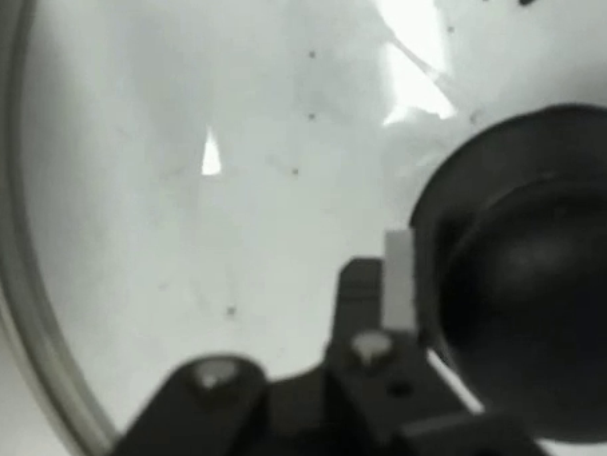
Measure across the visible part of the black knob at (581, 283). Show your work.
True size ≈ 5.8 cm
Endpoints: (562, 104), (599, 443)
Apparent size = √((599 − 562)² + (443 − 104)²) = 341 px
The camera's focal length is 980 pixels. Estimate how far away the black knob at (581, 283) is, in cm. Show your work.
Depth = focal length × true size / apparent size = 980 × 5.8 / 341 = 16.7 cm
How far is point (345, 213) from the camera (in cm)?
21.2
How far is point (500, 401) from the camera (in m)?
0.16
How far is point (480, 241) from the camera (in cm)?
15.5
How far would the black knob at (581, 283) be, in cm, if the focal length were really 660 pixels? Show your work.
Depth = focal length × true size / apparent size = 660 × 5.8 / 341 = 11.2 cm
